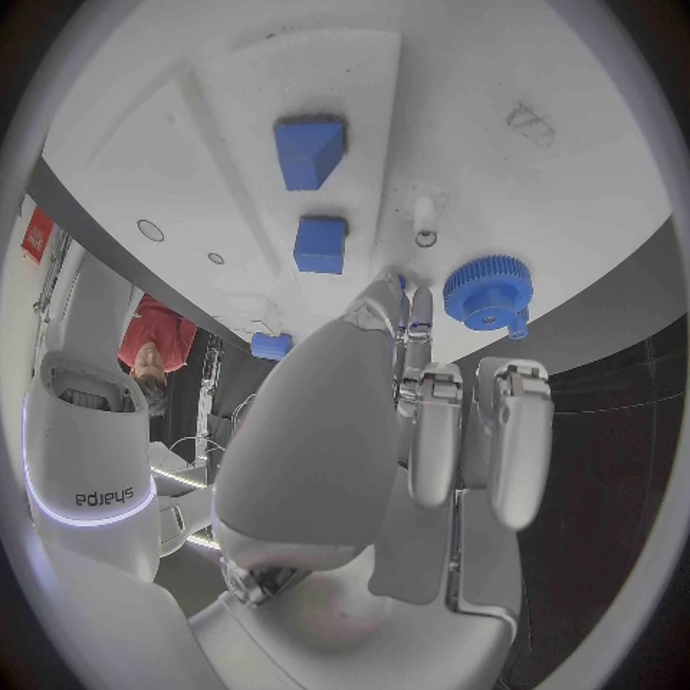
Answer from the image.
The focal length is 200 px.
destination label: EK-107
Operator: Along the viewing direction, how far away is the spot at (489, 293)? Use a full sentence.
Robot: Relative to the camera, the spot at (489, 293) sits at a depth of 0.093 m.
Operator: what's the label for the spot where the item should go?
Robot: it's EK-107
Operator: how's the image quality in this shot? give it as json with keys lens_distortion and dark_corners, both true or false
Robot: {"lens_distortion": true, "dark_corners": true}
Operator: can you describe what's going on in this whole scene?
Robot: a grey robotic hand is reaching toward a white work surface that has several blue parts on it, seen through a round fisheye view. the picture looks upside down, with a person in a red top in the background near some cables and equipment. part of a white robot with a glowing light ring shows on the left.
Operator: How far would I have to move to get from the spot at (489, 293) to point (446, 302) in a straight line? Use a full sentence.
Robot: The spot at (489, 293) and point (446, 302) are 0.028 m apart.
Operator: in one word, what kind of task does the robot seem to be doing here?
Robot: assembly
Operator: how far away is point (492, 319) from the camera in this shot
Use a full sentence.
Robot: Point (492, 319) is at a depth of 0.104 m.
